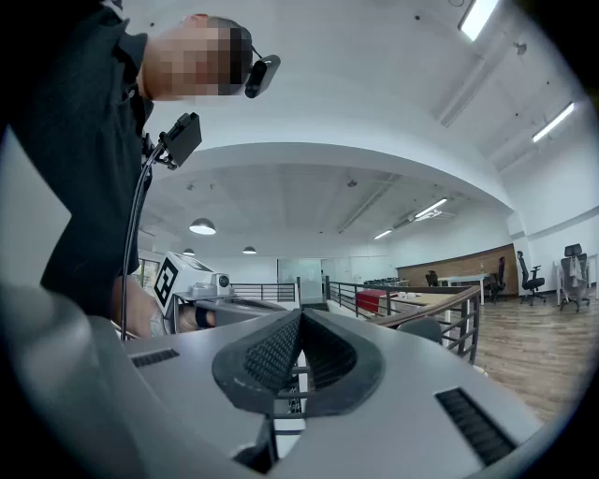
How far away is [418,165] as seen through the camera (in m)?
0.962

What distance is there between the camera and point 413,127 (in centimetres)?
109.3

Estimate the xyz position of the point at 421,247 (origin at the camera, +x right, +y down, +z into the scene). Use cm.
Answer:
(486.7, 24.7, 474.3)

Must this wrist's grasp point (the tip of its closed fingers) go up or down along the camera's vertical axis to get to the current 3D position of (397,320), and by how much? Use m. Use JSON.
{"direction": "down", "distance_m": 0.397}

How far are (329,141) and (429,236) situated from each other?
5879mm

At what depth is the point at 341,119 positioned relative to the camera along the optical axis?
937 millimetres

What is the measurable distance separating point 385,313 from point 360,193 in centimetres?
302.2

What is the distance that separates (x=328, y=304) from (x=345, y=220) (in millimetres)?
3579

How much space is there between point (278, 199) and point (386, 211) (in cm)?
368.3

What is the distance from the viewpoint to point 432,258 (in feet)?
13.795

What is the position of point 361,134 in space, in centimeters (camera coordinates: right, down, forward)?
(47.9, -86.2, 92.4)

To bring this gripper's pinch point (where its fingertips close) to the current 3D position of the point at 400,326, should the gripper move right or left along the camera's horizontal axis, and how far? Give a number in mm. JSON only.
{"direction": "right", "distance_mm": 553}

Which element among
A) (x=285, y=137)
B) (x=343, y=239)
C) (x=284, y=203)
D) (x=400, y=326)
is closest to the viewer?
(x=400, y=326)

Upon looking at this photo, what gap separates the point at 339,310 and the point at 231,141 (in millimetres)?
5063

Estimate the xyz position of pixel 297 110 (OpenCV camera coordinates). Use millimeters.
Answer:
(-40, -1070, 912)

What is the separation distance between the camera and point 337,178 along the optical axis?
306.8 centimetres

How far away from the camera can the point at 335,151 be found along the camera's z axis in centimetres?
93.9

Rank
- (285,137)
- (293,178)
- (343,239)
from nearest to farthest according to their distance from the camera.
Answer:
(285,137) < (293,178) < (343,239)

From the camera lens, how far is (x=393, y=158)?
0.950 meters

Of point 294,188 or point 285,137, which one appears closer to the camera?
point 285,137

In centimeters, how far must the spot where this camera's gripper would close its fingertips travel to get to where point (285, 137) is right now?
109.0

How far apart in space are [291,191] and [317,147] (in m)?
2.738

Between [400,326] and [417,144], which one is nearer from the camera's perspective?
[400,326]

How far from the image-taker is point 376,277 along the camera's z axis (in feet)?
20.838

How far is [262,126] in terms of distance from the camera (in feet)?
2.832

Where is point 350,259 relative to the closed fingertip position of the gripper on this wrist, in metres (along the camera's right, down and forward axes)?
(2.311, 0.817, 6.381)
